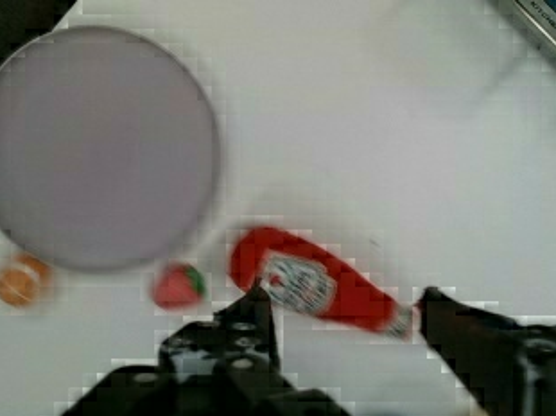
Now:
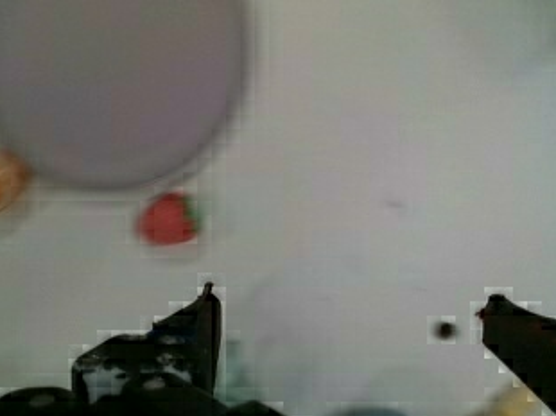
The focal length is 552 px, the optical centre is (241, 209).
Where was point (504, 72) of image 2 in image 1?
out of view
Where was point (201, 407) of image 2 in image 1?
on the gripper
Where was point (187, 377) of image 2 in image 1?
on the gripper
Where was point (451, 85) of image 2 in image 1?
out of view
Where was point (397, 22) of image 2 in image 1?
out of view
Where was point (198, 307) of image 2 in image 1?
on the gripper
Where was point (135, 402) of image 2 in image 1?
on the gripper
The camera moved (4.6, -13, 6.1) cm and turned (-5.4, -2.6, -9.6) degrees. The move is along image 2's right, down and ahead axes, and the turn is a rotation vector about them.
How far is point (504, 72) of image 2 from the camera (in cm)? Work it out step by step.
In image 1: out of view, so can't triangulate
Depth ≈ 46.4 cm
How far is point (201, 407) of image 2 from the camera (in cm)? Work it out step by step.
In image 1: it moves with the camera, so can't triangulate
Depth ≈ 9.1 cm
